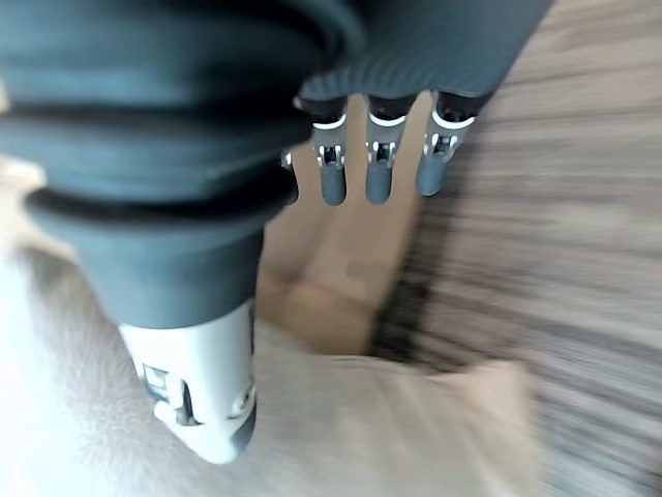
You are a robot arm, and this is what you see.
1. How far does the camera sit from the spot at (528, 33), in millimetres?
It's 61 millimetres away.
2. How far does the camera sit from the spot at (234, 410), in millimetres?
It's 75 millimetres away.
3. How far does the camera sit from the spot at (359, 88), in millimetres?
It's 71 millimetres away.
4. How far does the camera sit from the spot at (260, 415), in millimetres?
It's 143 millimetres away.
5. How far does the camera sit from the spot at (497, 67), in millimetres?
It's 70 millimetres away.
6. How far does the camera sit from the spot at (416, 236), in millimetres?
It's 413 millimetres away.
